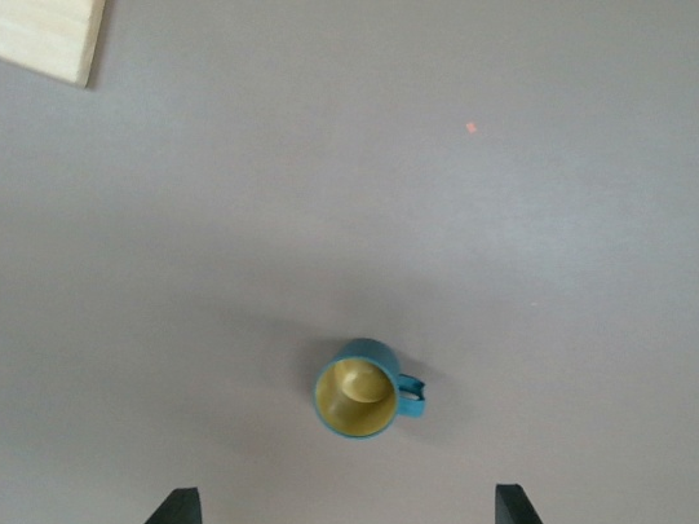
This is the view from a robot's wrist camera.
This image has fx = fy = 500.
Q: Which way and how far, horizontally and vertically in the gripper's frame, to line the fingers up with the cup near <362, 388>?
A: left by 0.7 centimeters and down by 7.1 centimeters
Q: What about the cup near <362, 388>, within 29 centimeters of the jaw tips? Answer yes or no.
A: no
